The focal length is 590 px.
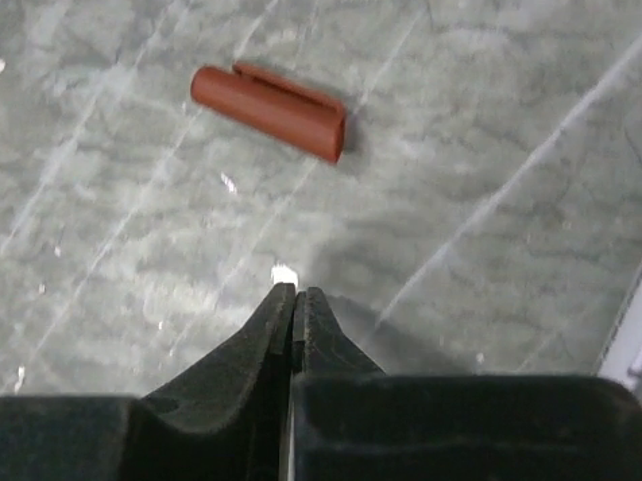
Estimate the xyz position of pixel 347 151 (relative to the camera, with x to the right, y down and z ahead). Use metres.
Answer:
(0.007, -0.023, 0.150)

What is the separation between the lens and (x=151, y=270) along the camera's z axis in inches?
6.85

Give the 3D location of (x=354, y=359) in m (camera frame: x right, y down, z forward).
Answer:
(0.005, 0.019, 0.096)

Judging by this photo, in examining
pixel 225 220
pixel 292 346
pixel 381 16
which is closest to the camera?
pixel 292 346

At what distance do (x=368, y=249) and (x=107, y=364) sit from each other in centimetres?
9.4

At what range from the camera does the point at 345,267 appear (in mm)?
156

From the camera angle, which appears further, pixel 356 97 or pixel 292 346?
pixel 356 97

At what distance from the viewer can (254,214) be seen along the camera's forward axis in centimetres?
16.1

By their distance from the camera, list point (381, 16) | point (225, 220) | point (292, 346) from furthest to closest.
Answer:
point (225, 220) > point (381, 16) > point (292, 346)

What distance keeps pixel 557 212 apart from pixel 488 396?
11.3cm

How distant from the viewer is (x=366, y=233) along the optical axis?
15.2cm

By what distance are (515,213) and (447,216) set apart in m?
0.02

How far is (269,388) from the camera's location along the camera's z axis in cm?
8.5

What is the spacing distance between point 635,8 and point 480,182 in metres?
0.05

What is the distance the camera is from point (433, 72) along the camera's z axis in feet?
0.46

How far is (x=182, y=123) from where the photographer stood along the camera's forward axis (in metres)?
0.16

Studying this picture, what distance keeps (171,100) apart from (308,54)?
0.136 feet

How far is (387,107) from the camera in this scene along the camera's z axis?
0.14m

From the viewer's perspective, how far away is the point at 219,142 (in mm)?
160

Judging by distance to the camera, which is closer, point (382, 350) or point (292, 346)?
point (292, 346)

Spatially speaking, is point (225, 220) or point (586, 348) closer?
point (586, 348)

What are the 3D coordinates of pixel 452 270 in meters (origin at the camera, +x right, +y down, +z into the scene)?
(0.033, 0.007, 0.148)

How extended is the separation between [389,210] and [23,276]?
12.2 centimetres
